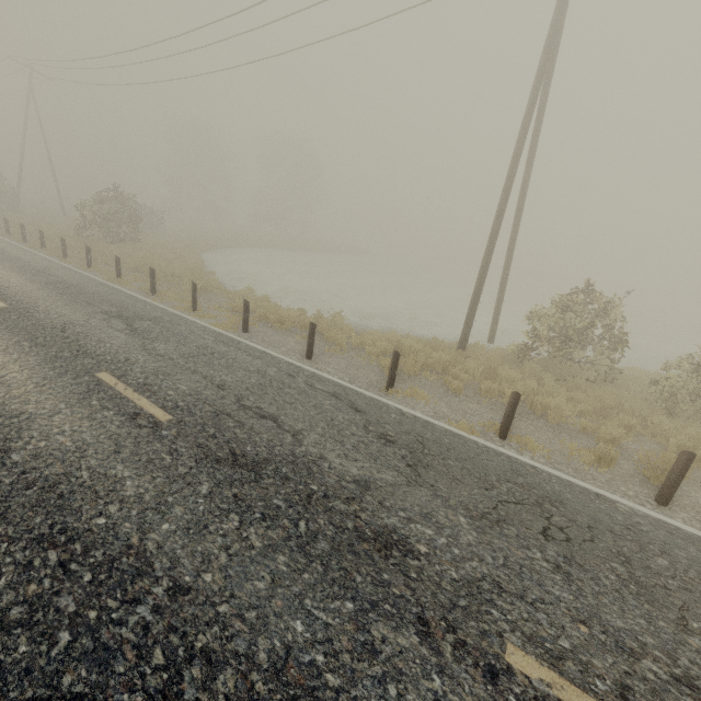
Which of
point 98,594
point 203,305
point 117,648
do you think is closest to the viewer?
point 117,648

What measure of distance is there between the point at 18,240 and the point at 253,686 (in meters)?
25.9

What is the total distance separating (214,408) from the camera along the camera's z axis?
6.08 meters

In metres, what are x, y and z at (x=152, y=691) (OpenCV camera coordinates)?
(-1.43, 2.46, 2.53)

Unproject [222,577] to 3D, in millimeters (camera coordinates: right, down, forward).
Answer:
(-1218, 2169, 3346)

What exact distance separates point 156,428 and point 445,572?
14.5 ft

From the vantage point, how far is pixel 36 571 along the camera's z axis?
319 centimetres

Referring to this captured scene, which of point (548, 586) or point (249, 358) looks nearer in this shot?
point (548, 586)

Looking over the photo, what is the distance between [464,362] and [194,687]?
10293 millimetres

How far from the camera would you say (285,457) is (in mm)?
5125

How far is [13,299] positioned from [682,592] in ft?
49.0

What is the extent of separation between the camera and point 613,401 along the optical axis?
32.2ft

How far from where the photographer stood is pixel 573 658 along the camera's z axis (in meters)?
3.12

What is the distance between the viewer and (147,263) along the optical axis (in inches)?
674

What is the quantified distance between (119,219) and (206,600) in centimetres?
2713

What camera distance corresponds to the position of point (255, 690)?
2604 mm

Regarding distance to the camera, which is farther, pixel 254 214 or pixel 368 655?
pixel 254 214

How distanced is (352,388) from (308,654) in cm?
530

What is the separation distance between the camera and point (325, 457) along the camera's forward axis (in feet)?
17.3

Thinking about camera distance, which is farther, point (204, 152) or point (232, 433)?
point (204, 152)

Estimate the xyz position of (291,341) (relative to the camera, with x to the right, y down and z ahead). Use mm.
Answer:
(-1796, -285, 10742)

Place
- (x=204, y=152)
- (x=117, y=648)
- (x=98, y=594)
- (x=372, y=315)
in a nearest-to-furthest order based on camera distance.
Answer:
(x=117, y=648)
(x=98, y=594)
(x=372, y=315)
(x=204, y=152)

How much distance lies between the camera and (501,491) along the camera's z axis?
5.20 m
